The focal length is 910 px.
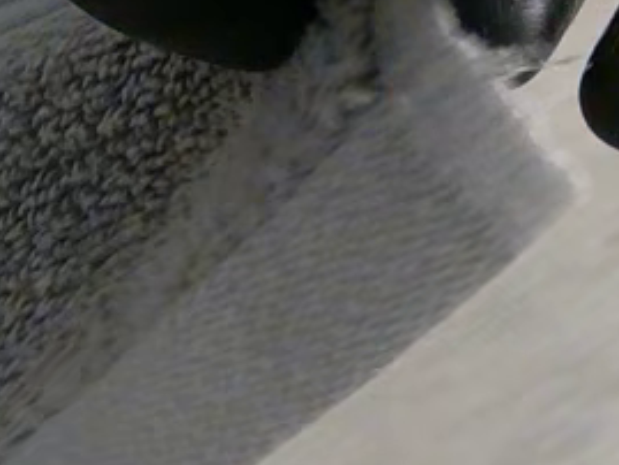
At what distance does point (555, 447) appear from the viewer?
52.0 centimetres

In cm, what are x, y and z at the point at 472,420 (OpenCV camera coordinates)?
(9.3, 10.6, 52.0)

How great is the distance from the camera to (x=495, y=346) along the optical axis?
0.52m

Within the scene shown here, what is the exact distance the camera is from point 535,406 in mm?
521

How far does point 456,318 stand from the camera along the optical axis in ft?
1.72

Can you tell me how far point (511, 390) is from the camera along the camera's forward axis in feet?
1.71

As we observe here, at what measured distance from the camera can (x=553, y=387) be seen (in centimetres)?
52.2

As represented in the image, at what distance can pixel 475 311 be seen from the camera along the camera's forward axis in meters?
0.52

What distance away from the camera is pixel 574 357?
0.52 m

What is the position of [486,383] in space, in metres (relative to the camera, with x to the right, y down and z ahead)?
(0.102, 0.086, 0.522)

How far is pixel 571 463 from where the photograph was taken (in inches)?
20.46
